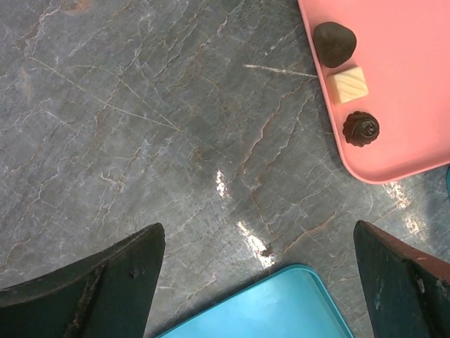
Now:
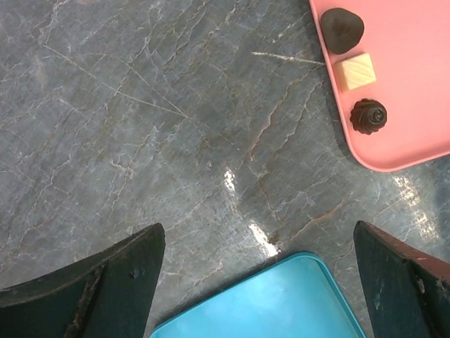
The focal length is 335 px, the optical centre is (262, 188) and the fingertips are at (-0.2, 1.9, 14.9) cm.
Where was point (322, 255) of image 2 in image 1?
[315, 267]
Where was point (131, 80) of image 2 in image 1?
[121, 93]
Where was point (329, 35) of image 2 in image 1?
[322, 48]
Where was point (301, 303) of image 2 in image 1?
[295, 315]
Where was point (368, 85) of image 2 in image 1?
[361, 98]
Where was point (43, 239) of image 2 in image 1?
[31, 255]
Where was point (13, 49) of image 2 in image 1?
out of view
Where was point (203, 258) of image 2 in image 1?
[196, 271]
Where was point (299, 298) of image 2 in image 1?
[292, 309]
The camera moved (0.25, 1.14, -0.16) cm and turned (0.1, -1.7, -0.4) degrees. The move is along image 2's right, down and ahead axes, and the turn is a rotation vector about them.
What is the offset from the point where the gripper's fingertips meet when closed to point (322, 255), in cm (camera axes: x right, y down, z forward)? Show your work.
Same point in image 1: (315, 267)
Lens distortion: small
Without the rotation = (315, 267) rotated by (-0.1, 1.7, 0.4) degrees = (325, 268)
Parallax in y = 268 - 255 = 13 px
Pixels from centre = 268 - 188 = 80 px
Depth = (focal length × move down - pixels from centre × move ahead) / parallax = (335 × 1.14 - 80 × (-0.16)) / 13 = (381.9 - (-12.8)) / 13 = 394.7 / 13 = 30.4 cm
Right of the camera = (x - centre x) × depth / focal length = (322 - 262) × 30.4 / 335 = 5.4 cm
Down from the camera = (y - centre y) × depth / focal length = (255 - 188) × 30.4 / 335 = 6.1 cm
From the fingertips = (right, down, depth) - fingertips = (5.4, 6.1, 30.4) - (-0.2, 1.9, 14.9) = (5.6, 4.2, 15.5) cm
Between the fingers? no
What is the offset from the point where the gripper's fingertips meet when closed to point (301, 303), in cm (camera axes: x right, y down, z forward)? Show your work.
Same point in image 1: (295, 315)
Lens distortion: small
Without the rotation = (295, 315) rotated by (-0.1, 1.7, 0.4) degrees = (304, 316)
Parallax in y = 316 - 303 = 13 px
Pixels from centre = 316 - 188 = 128 px
Depth = (focal length × move down - pixels from centre × move ahead) / parallax = (335 × 1.14 - 128 × (-0.16)) / 13 = (381.9 - (-20.48)) / 13 = 402.38 / 13 = 31.0 cm
Right of the camera = (x - centre x) × depth / focal length = (301 - 262) × 31.0 / 335 = 3.6 cm
Down from the camera = (y - centre y) × depth / focal length = (303 - 188) × 31.0 / 335 = 10.6 cm
From the fingertips = (right, down, depth) - fingertips = (3.6, 10.6, 31.0) - (-0.2, 1.9, 14.9) = (3.8, 8.7, 16.1) cm
Between the fingers? no
